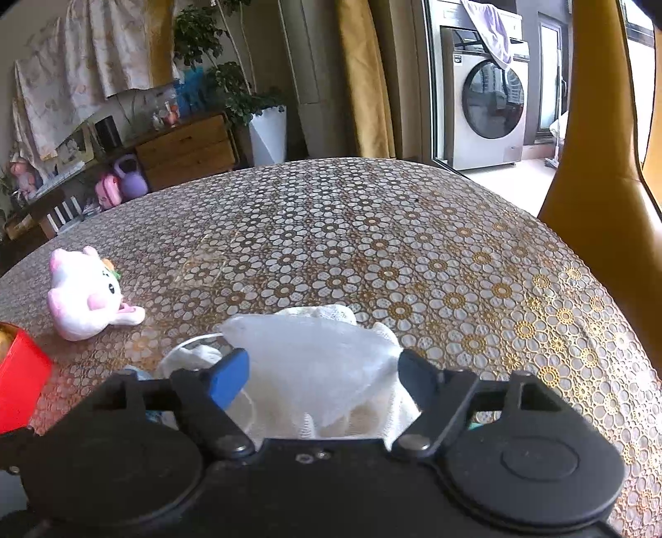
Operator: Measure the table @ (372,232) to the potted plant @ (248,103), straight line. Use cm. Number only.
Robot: 142.6
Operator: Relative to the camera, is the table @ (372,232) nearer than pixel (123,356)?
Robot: No
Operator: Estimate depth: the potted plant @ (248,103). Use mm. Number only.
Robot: 1369
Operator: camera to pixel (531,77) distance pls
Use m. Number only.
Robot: 1.234
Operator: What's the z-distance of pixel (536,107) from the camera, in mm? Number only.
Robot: 1403
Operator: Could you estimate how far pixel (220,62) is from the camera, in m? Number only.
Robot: 1.300
